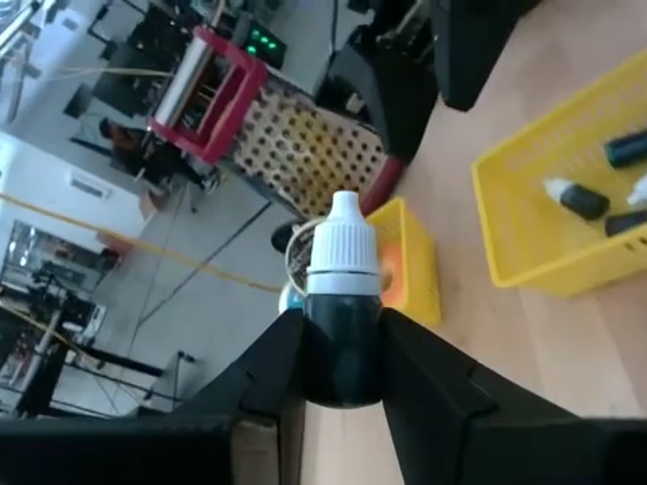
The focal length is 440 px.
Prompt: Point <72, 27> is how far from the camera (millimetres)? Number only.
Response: 4430

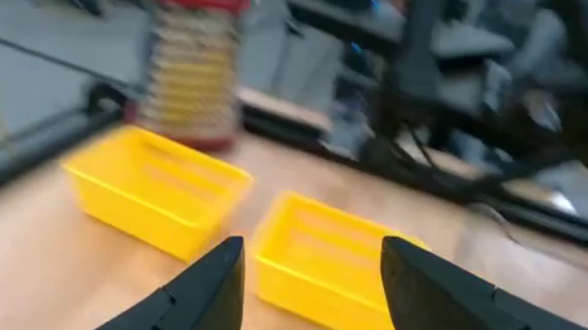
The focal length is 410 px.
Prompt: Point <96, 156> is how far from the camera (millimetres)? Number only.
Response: 407

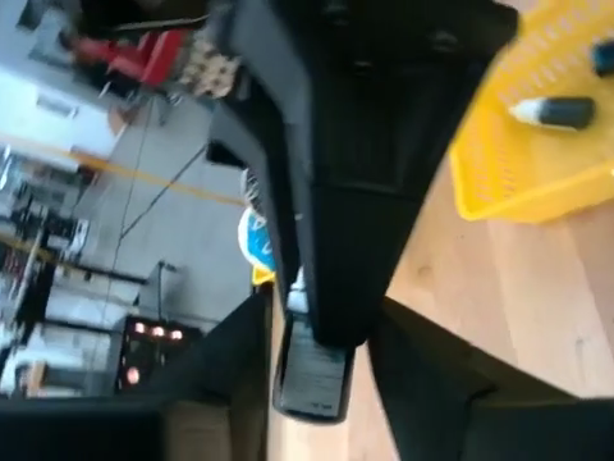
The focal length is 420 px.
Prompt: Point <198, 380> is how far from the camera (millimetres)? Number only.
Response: 61

